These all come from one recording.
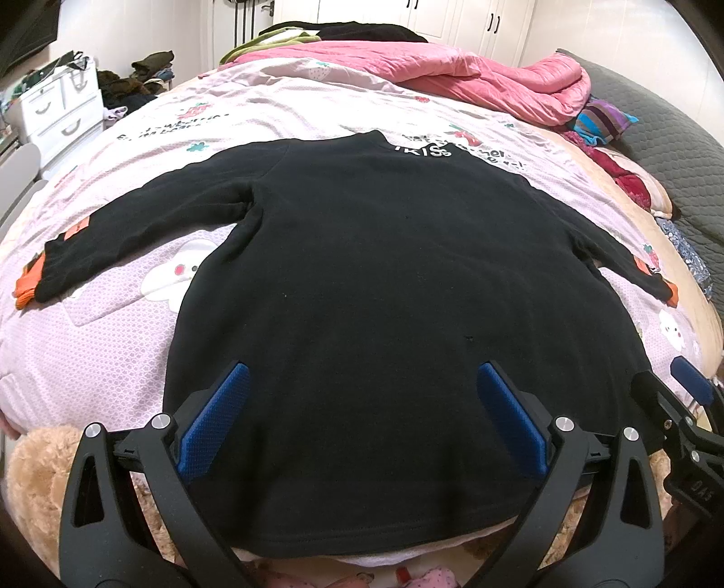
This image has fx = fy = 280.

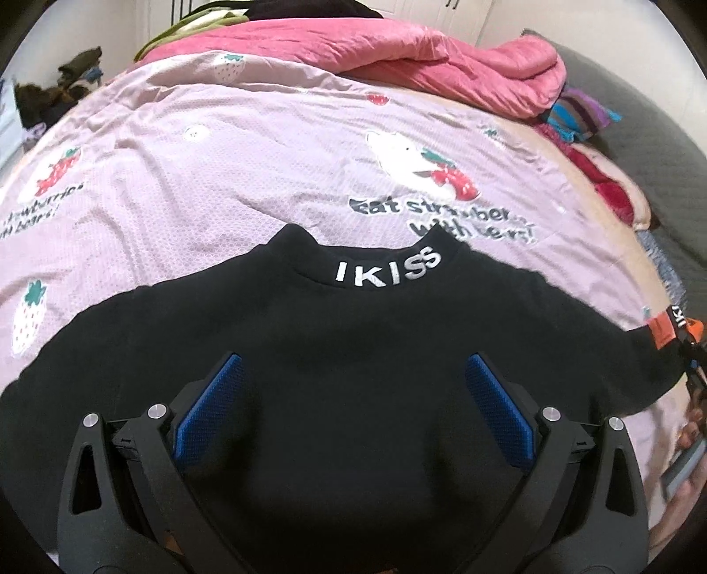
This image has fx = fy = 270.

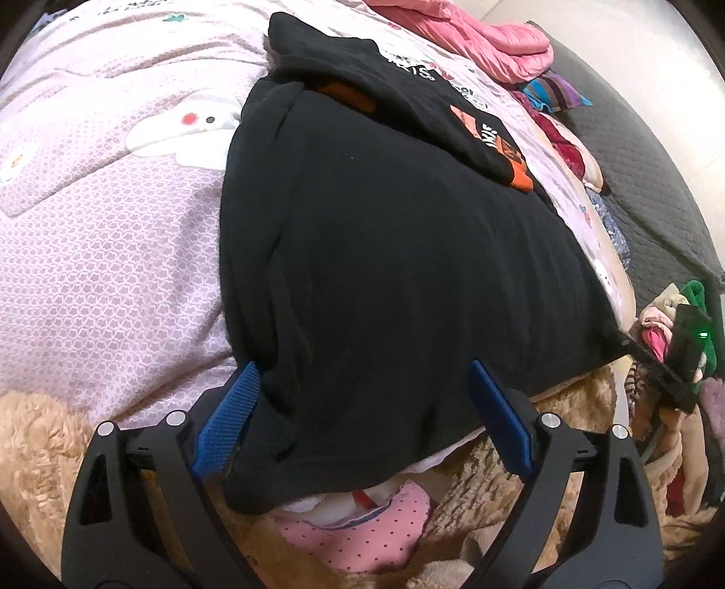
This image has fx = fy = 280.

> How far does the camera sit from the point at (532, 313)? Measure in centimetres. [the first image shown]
19.9
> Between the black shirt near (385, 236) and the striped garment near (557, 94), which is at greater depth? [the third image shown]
striped garment
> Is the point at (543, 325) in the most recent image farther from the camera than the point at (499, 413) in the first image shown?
yep
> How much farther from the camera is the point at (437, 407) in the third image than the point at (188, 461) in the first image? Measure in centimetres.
6.7
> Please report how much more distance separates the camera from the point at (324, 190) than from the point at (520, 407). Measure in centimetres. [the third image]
5.0
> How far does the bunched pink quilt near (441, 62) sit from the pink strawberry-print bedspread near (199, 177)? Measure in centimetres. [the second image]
83.5
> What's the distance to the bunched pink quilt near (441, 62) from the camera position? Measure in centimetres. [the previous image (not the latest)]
62.3
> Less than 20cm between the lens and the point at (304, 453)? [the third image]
yep
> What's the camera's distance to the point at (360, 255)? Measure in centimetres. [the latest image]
12.2
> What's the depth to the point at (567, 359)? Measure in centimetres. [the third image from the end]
17.3
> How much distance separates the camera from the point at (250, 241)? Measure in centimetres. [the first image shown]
19.8
